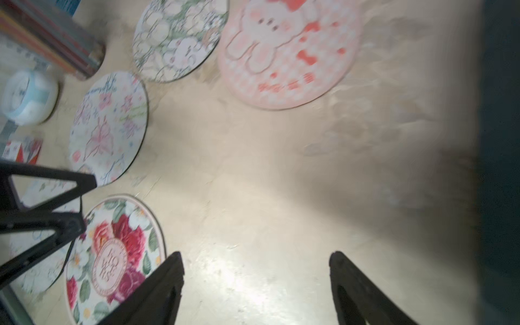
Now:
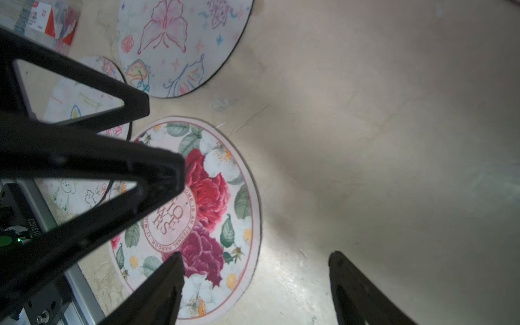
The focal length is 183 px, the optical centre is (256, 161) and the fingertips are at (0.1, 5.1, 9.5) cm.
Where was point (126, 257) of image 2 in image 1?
[81, 312]
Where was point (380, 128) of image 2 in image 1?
[215, 175]
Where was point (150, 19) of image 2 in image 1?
[90, 138]
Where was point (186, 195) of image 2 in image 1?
[119, 247]
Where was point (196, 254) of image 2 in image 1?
[129, 287]
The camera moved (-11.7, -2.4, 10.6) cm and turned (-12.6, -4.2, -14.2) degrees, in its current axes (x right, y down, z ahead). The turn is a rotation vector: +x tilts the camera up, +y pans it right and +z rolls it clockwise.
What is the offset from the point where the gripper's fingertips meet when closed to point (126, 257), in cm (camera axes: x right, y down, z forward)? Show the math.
In image 1: (81, 312)
Lens distortion: small, but non-square pixels can throw off triangulation
Depth ≈ 19.1 cm
Right of the camera ≈ -13.7 cm
Down from the camera ≈ 9.5 cm
From the fingertips = (right, down, depth) - fingertips = (-13.7, 9.5, 19.1) - (0.1, 5.1, 9.5) = (-13.8, 4.4, 9.6) cm
Between the fingers? no
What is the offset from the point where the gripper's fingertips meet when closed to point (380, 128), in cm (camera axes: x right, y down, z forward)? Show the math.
In image 1: (215, 175)
Lens distortion: small
Corrected for the turn = (215, 175) rotated by (12.6, 4.2, 14.2) degrees = (231, 126)
Parallax in x = 231 - 380 = -149 px
Pixels from centre = 231 - 256 = -25 px
Depth = (focal length · move right - pixels from centre · move ahead) / parallax = (183 · (-11.7) - (-25) · 10.6) / (-149) = (-2141.1 - (-265)) / (-149) = -1876.1 / (-149) = 12.6 cm
Right of the camera ≈ 8.6 cm
Down from the camera ≈ -2.1 cm
From the fingertips = (right, down, depth) - fingertips = (8.6, -2.1, 12.6) - (0.1, 5.1, 9.5) = (8.5, -7.2, 3.1) cm
Between the fingers? no
